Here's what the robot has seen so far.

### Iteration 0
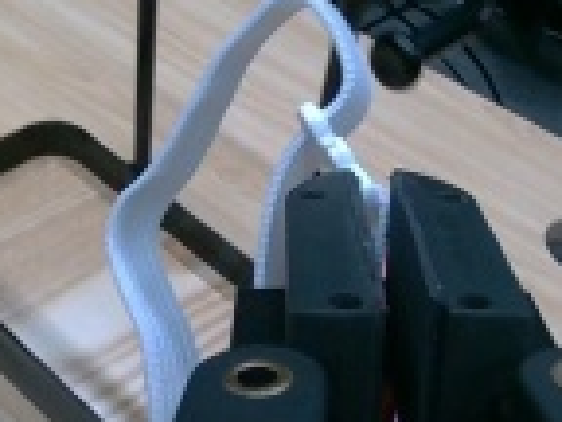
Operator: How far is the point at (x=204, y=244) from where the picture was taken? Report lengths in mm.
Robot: Maybe 376 mm.
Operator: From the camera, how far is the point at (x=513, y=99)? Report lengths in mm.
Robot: The point at (x=513, y=99) sits about 1753 mm away.

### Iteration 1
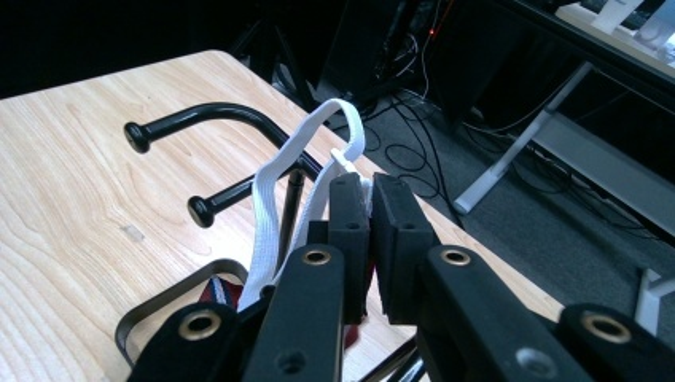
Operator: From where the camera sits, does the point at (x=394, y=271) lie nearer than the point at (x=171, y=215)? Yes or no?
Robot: yes
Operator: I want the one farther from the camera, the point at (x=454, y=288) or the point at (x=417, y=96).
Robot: The point at (x=417, y=96).
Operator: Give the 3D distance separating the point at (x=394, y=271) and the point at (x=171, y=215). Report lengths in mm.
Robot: approx 309 mm

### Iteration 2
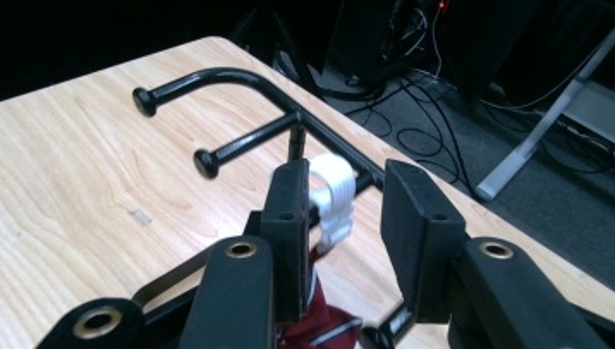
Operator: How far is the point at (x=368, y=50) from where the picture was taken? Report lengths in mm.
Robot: It's roughly 1564 mm from the lens.
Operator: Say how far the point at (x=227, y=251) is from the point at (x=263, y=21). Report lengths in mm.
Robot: Best guess: 1514 mm.
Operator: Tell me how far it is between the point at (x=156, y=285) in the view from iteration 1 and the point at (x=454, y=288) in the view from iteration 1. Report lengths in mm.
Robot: 290 mm or so.
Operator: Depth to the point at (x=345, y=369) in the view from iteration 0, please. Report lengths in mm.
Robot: Its depth is about 78 mm.

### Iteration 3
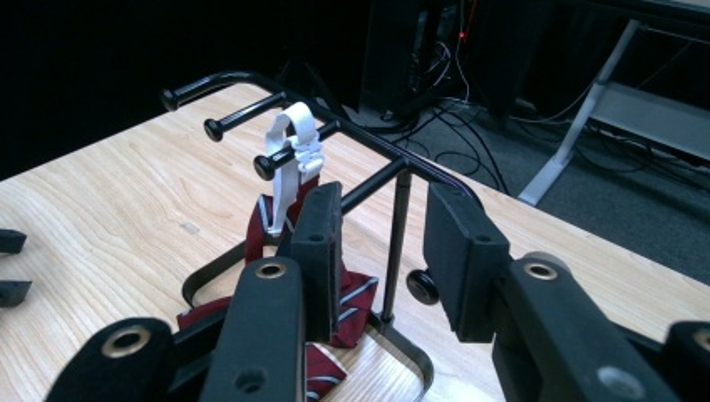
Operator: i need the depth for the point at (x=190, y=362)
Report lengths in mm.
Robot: 63 mm or so.
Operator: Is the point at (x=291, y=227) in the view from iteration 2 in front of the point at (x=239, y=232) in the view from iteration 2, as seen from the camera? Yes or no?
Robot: yes
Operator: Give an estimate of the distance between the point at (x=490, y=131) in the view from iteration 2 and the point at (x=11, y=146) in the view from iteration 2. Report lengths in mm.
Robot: I'd say 1694 mm.
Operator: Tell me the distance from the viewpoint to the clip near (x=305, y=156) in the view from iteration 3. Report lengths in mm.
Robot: 177 mm.
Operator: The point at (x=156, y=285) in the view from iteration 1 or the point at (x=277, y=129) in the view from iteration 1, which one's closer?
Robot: Should be the point at (x=277, y=129) in the view from iteration 1.
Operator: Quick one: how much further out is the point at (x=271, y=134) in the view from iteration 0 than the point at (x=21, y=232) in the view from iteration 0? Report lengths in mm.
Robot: My estimate is 95 mm.
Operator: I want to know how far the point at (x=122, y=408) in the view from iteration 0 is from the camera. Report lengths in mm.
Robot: Looks like 318 mm.
